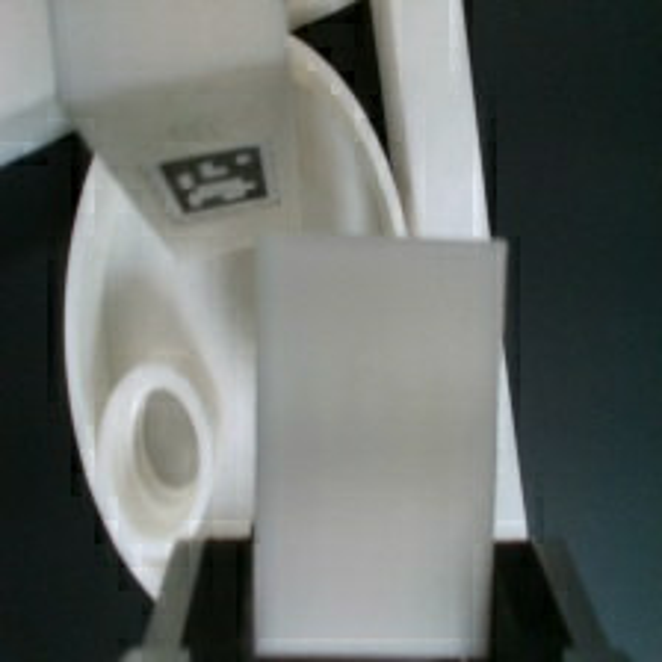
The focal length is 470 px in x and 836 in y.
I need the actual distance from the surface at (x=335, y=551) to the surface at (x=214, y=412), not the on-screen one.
9.5 cm.
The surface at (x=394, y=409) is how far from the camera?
6.9 cm.
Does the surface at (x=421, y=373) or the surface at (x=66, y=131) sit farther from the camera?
The surface at (x=66, y=131).
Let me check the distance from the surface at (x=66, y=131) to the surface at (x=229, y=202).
7.4 cm.
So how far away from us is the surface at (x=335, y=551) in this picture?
7.1 cm.
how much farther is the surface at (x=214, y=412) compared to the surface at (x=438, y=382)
8.7 cm.
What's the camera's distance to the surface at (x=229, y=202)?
12.0 cm.
